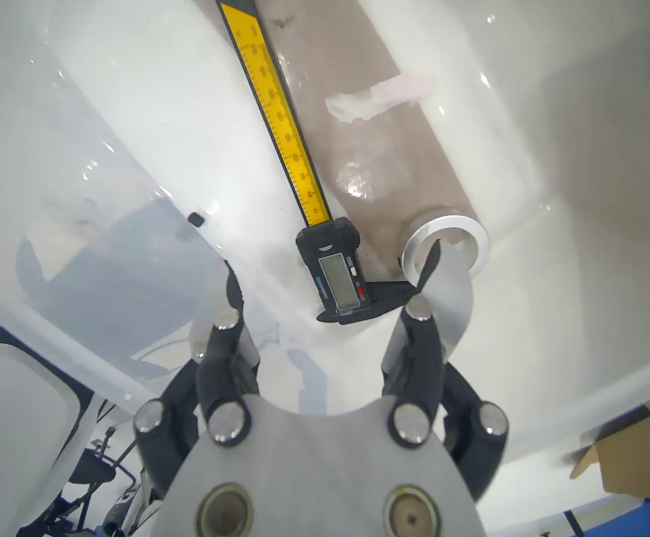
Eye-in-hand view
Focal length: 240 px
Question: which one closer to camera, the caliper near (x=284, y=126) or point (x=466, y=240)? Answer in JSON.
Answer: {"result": "caliper near (x=284, y=126)"}

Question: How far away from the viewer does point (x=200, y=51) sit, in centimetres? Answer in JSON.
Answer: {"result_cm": 11.1}

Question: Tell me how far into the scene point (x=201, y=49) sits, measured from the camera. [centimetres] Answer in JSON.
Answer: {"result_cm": 11.0}

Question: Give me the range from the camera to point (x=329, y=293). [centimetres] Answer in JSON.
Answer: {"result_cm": 14.8}

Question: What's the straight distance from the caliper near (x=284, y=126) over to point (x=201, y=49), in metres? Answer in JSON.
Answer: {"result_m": 0.055}

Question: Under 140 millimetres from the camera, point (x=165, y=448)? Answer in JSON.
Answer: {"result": true}

